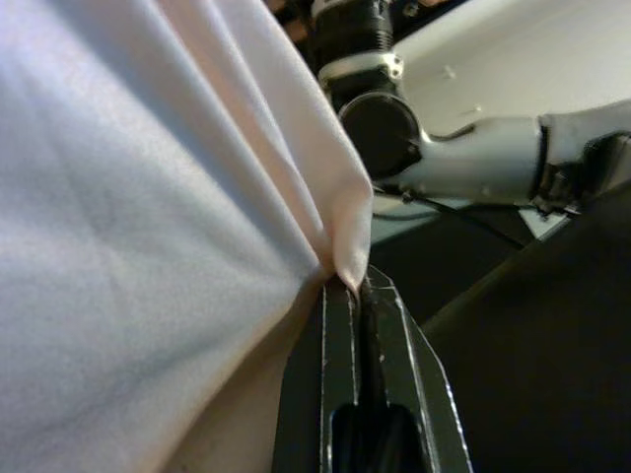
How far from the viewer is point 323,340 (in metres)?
0.073

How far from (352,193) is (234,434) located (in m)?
0.055

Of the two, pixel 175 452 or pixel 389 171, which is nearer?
pixel 175 452

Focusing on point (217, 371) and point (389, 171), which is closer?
point (217, 371)

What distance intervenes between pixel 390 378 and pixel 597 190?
26.7 centimetres

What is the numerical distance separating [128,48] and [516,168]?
27.7cm

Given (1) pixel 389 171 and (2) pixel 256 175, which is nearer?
(2) pixel 256 175

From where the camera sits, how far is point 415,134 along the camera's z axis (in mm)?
270

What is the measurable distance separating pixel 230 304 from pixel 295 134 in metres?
0.038

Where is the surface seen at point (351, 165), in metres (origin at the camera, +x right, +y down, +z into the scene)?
(0.007, -0.016, 0.090)

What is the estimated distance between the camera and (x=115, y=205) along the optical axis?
6.2cm

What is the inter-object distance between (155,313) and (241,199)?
25 mm

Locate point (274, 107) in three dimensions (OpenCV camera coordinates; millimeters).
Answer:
(-9, -26, 81)

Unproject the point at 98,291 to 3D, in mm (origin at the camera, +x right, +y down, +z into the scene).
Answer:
(-34, 9, 61)

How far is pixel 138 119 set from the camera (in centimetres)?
6.6

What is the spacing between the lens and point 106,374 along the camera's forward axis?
2.47 inches

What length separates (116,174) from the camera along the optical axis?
0.203 ft

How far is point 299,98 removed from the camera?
82 millimetres

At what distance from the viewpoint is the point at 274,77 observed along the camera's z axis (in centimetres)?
7.8

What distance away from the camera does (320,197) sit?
3.63 inches
